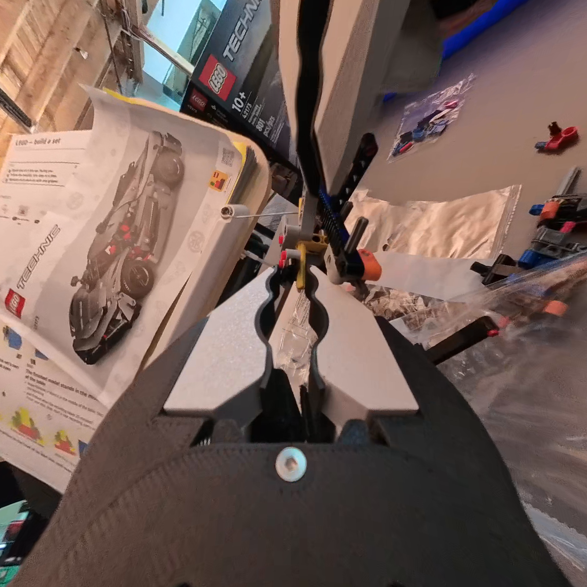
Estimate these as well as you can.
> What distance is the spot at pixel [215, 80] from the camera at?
338 mm
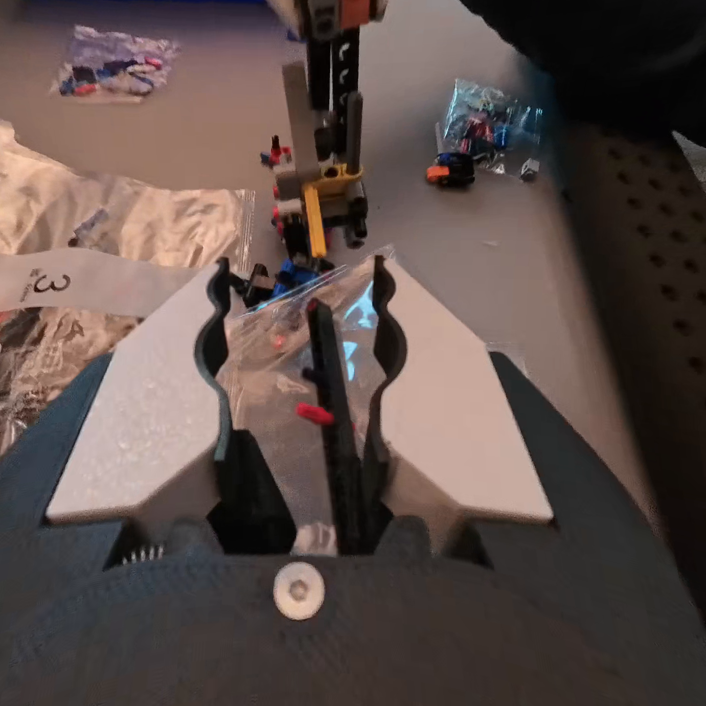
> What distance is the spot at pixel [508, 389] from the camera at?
88 mm
